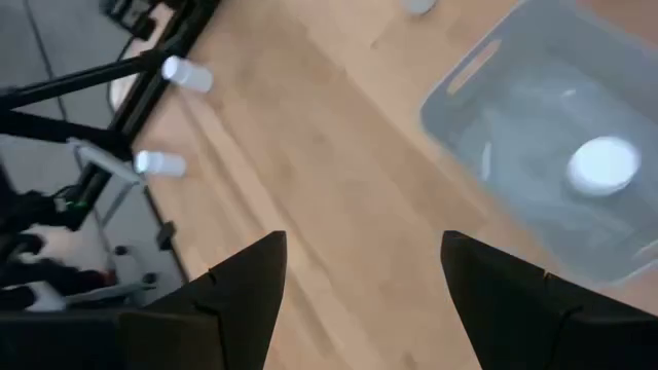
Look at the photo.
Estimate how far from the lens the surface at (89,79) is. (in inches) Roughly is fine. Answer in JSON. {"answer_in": 22}
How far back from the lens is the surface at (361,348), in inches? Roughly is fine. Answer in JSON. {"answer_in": 16}
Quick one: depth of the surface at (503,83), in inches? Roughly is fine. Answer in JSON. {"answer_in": 13}
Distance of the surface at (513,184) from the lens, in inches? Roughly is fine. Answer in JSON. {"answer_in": 13}
